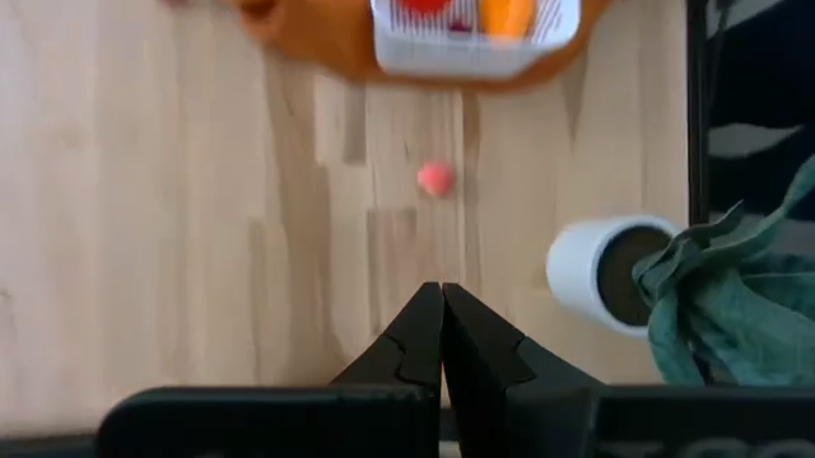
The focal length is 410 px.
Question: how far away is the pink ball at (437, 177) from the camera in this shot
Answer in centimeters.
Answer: 36.0 centimetres

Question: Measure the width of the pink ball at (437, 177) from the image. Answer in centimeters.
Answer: 3.0 centimetres

